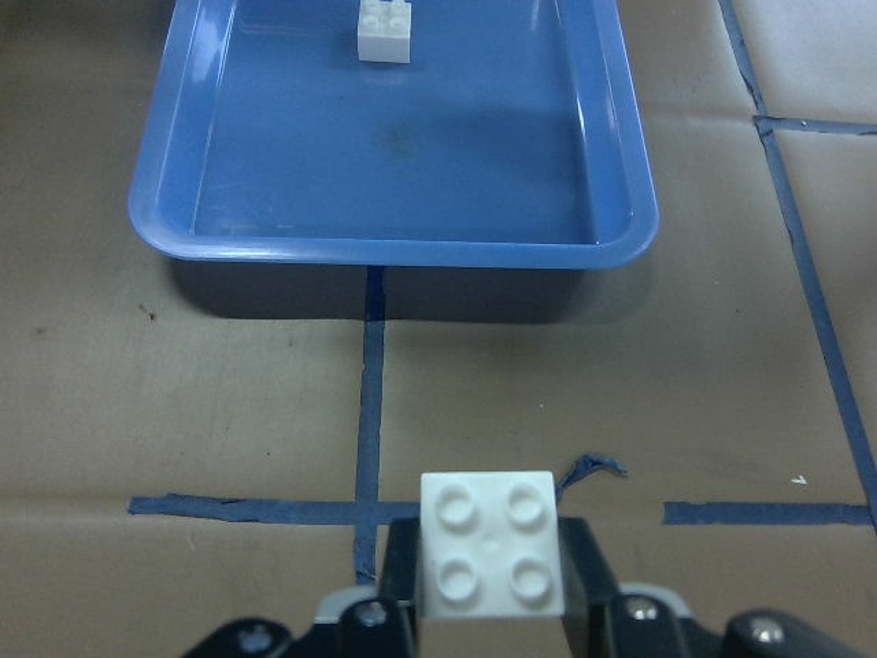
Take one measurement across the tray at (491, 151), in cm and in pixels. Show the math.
Real span ~ 26.0 cm
Edge pixels: (144, 134), (641, 134)
Apparent span = 641 - 144 = 497 px
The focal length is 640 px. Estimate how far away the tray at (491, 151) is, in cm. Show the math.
Depth = focal length * real span / apparent span = 640 * 26.0 / 497 = 33.5 cm
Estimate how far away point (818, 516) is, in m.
0.293
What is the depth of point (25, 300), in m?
0.310
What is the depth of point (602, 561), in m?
0.135
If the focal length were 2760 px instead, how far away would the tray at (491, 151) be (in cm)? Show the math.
Depth = focal length * real span / apparent span = 2760 * 26.0 / 497 = 144.4 cm
